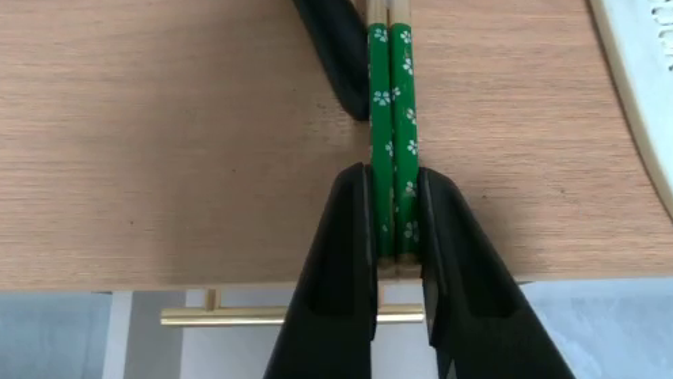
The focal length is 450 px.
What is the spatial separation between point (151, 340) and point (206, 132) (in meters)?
0.339

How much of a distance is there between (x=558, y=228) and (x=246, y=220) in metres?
0.105

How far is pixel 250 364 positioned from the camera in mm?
512

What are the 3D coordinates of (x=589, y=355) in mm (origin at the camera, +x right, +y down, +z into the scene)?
(504, 330, 857)

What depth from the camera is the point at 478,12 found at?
176mm

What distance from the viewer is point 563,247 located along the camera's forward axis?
0.476 ft

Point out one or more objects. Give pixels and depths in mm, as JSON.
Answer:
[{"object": "white utensil", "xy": [668, 86], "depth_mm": 155}, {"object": "black spoon", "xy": [319, 31], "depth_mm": 160}]

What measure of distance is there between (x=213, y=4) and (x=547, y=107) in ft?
0.439

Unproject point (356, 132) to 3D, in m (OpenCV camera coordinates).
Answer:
(0.007, -0.020, 0.159)

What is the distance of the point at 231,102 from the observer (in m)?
0.164

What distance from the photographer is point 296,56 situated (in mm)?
169

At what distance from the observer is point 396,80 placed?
155 millimetres

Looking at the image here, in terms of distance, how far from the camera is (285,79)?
0.545 ft

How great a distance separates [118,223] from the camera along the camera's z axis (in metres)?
0.153

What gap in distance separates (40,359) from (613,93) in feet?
3.434
